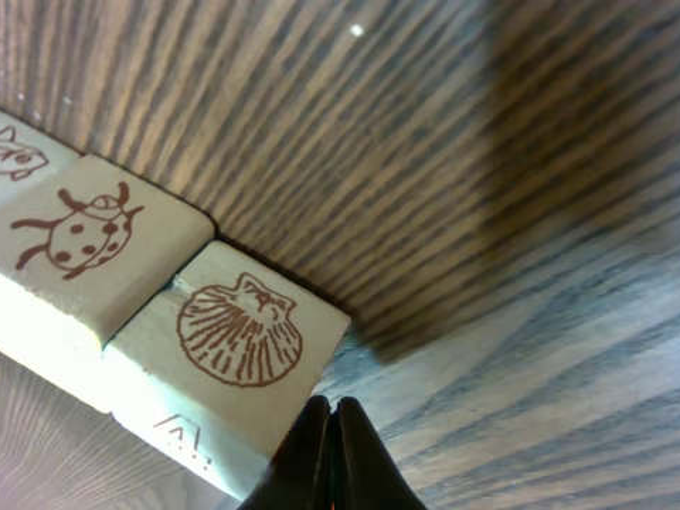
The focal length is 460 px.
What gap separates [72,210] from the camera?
0.267 ft

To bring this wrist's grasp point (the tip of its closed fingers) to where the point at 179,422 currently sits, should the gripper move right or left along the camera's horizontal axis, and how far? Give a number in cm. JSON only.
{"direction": "left", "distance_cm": 2.5}

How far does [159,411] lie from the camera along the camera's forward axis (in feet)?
0.25

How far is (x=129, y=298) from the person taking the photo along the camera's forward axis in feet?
0.25

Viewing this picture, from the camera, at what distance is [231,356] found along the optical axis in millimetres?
77

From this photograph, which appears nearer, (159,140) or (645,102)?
(645,102)

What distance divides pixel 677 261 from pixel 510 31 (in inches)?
1.48

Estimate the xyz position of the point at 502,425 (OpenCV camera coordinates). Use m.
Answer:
(0.033, 0.035, 0.094)

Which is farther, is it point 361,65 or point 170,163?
point 170,163

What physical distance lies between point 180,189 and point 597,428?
9.0 cm

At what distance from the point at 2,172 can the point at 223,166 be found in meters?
0.04

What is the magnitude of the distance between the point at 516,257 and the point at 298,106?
4.0cm

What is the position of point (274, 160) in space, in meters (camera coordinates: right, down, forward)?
(-0.011, -0.016, 0.076)

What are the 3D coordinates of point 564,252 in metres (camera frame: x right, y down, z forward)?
(0.032, 0.000, 0.067)

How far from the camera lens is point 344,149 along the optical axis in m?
0.07

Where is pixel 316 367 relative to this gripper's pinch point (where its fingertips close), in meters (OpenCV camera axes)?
(-0.002, -0.015, -0.015)

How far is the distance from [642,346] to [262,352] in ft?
0.20

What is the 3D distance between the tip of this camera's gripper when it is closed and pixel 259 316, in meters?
0.03

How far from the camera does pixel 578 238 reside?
0.212 feet

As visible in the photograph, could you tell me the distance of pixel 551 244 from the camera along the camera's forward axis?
0.07m

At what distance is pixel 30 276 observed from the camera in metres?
0.07

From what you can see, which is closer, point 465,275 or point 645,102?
point 645,102

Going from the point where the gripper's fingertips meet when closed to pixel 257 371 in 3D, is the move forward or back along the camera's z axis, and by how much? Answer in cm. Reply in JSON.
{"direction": "back", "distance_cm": 1.8}

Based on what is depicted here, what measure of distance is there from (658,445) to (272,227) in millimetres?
79

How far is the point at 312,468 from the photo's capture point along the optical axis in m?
0.07
